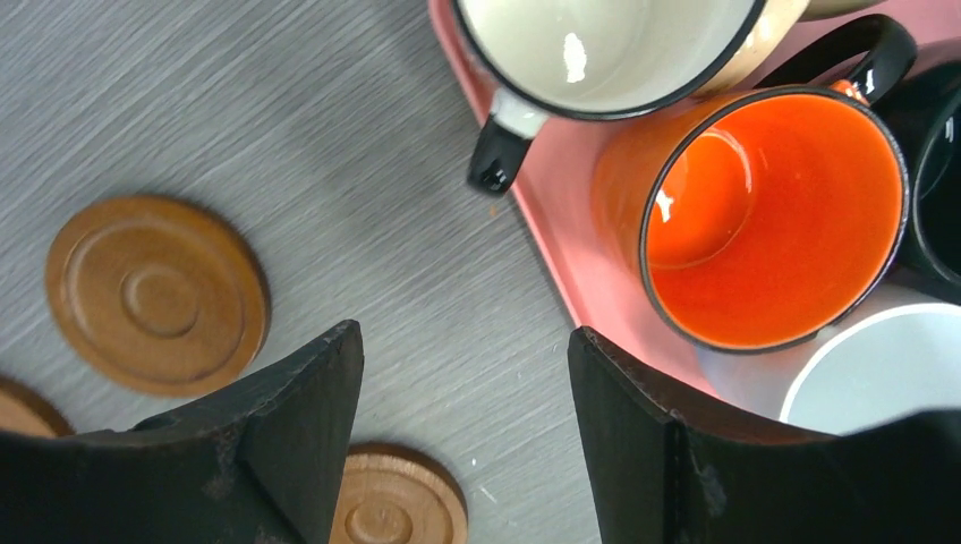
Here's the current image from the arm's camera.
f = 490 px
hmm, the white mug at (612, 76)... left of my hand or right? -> right
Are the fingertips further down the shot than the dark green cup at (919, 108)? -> yes
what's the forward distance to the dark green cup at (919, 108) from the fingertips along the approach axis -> ~6.3 centimeters
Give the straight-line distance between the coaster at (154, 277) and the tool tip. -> ~18.7 centimeters
